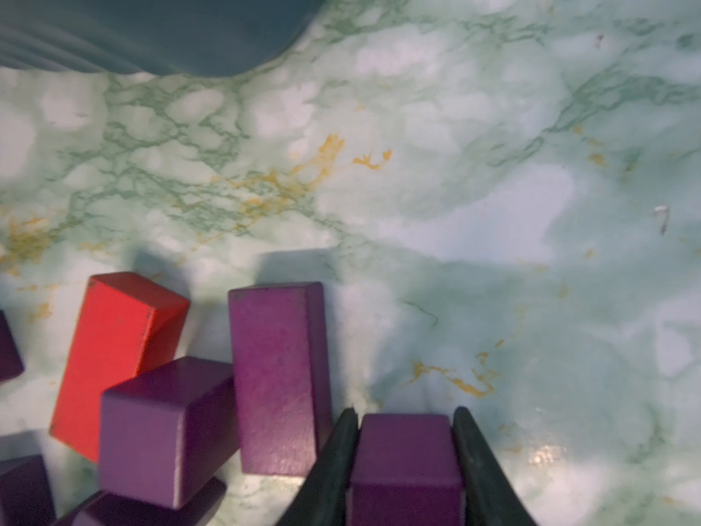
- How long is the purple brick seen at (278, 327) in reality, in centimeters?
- 6.0 centimeters
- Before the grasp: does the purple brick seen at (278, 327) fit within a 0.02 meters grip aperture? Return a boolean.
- False
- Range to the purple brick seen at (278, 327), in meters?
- 0.096 meters
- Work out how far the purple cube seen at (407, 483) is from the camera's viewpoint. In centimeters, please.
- 6.5 centimeters
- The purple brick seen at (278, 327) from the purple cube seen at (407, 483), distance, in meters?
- 0.057 meters
